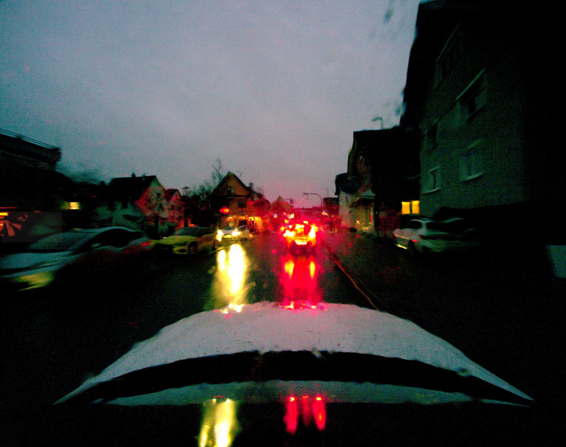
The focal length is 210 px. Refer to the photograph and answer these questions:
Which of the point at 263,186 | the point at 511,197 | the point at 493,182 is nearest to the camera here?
the point at 511,197

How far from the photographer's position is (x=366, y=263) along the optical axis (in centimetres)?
736

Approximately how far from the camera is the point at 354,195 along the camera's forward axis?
102ft

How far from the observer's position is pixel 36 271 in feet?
15.7

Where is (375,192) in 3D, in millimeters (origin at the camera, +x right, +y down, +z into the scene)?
(7648, -2533, 18315)

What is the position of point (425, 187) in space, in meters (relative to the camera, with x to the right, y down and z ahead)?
(8.05, -1.99, 12.31)

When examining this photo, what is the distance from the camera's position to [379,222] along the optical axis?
18260 mm

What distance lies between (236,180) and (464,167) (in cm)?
4257

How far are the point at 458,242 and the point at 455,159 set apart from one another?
4.36 metres

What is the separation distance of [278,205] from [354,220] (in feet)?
48.4

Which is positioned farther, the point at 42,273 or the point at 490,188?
the point at 490,188

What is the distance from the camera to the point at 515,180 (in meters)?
5.91

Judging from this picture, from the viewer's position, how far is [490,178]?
687 cm

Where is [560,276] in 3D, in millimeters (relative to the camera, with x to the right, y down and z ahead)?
(6605, 1289, 5117)

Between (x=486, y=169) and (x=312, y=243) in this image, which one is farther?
(x=312, y=243)

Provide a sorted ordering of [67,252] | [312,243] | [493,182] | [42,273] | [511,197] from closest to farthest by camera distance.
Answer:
1. [42,273]
2. [67,252]
3. [511,197]
4. [493,182]
5. [312,243]

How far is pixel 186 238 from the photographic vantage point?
10309mm

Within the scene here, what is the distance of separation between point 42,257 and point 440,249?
10774mm

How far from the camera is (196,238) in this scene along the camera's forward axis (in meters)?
11.0

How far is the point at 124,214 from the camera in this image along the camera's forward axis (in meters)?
36.6

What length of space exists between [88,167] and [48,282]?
329 inches

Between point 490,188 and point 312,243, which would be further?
point 312,243

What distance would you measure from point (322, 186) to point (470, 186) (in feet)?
64.4
